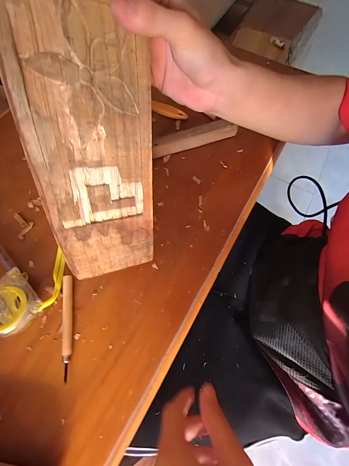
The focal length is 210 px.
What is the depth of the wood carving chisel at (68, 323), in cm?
27.7
